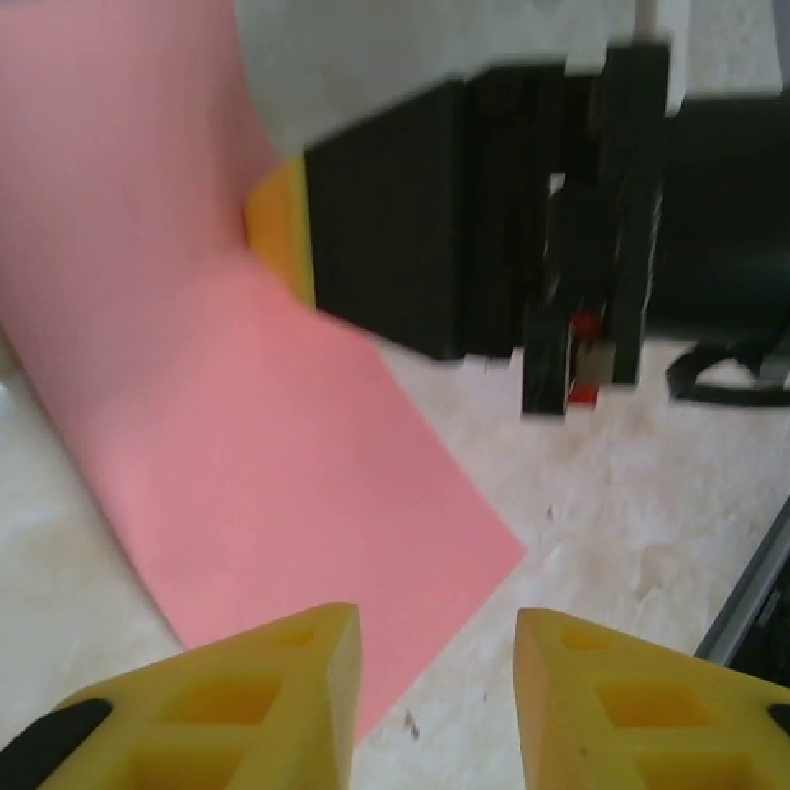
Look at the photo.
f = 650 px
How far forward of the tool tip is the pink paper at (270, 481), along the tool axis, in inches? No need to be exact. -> 3 in.
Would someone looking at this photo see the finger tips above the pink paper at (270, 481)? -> No.
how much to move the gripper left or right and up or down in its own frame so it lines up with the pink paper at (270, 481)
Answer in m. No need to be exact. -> Left by 0.05 m / down by 0.03 m.
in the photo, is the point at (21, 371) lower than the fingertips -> No.
